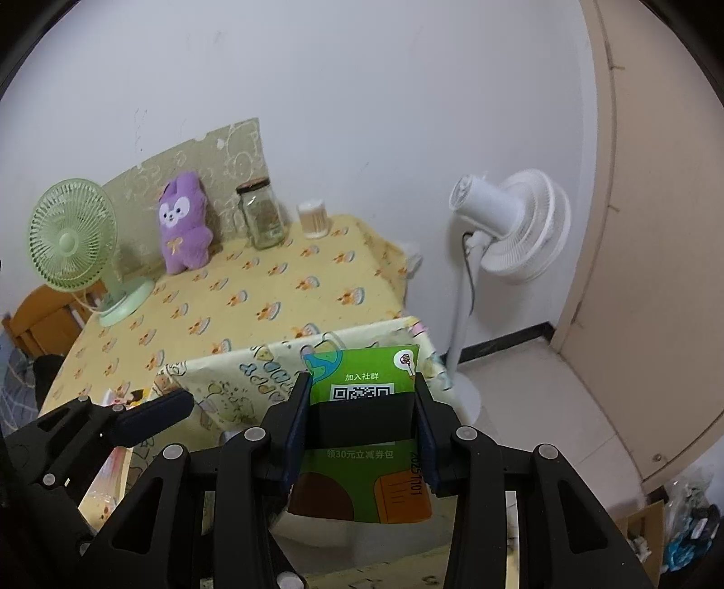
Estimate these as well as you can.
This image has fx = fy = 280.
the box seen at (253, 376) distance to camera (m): 0.18
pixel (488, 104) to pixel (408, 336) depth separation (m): 0.34
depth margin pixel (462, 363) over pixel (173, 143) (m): 0.69
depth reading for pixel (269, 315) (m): 0.37
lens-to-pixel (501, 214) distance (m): 0.52
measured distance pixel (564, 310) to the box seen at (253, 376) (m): 1.26
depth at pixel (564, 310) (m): 0.98
